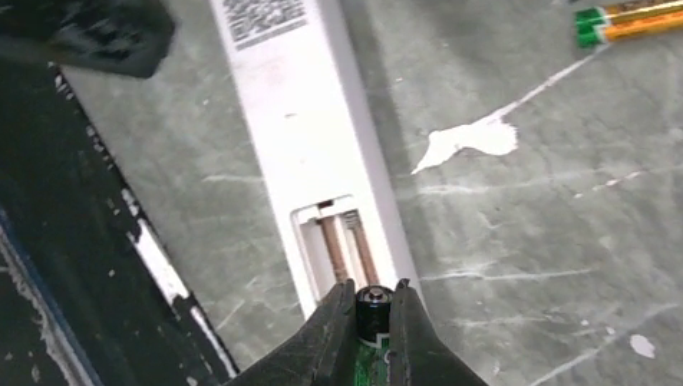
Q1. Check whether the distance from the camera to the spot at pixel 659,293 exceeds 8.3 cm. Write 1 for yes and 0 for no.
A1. 1

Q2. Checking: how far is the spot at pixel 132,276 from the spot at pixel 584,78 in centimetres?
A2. 18.3 cm

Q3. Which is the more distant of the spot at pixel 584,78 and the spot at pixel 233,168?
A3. The spot at pixel 233,168

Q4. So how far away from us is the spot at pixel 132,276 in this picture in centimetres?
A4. 25.3 cm

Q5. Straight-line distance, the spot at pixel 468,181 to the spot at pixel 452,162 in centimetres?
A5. 0.8 cm

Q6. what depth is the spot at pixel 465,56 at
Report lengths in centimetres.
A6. 19.4 cm

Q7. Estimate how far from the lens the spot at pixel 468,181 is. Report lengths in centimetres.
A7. 19.8 cm

